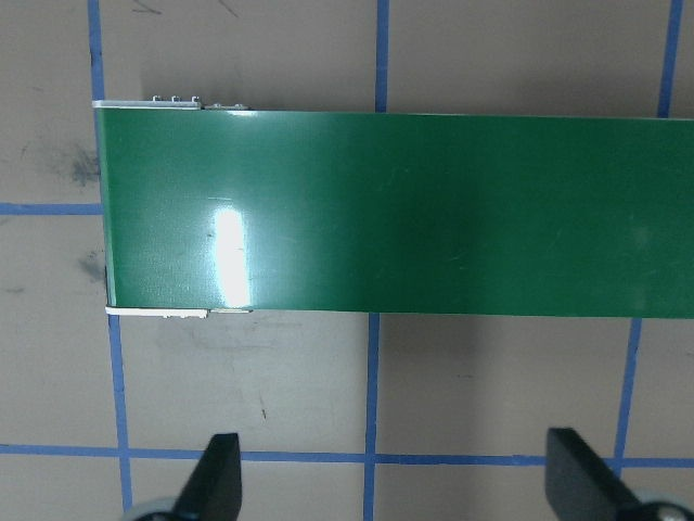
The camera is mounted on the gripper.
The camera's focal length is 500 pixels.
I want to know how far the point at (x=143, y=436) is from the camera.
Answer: 48.8 centimetres
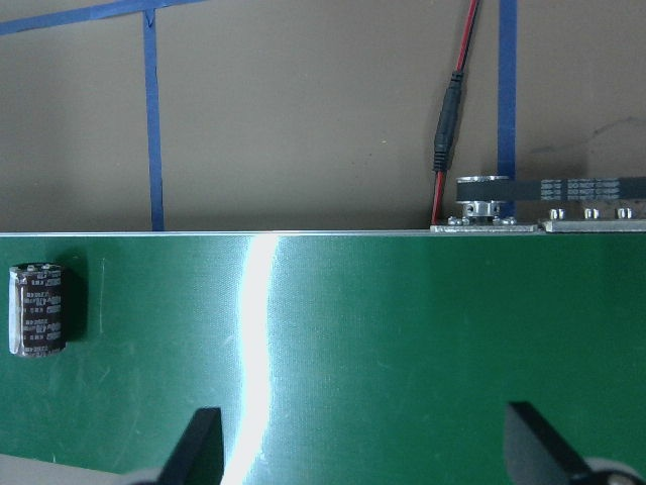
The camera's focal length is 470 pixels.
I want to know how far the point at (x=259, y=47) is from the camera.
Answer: 31.4 centimetres
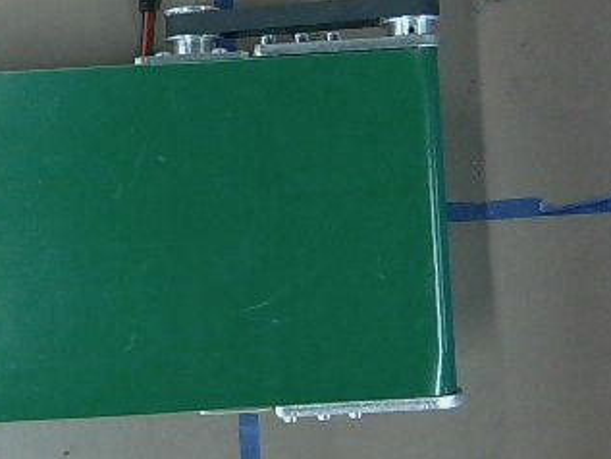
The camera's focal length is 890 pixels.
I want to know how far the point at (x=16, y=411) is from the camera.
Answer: 37.9 centimetres
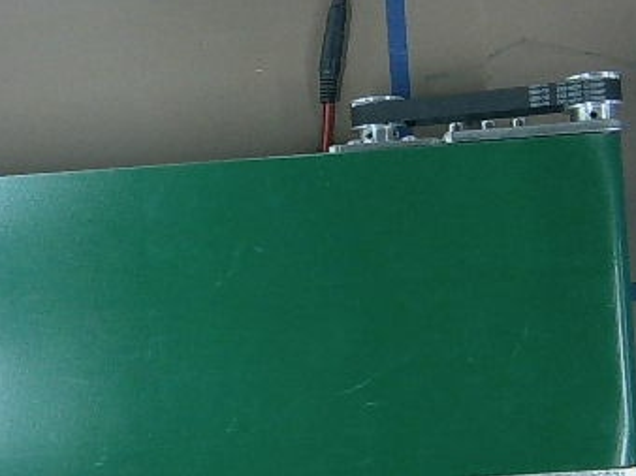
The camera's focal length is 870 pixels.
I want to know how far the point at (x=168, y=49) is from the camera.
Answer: 45.7 centimetres
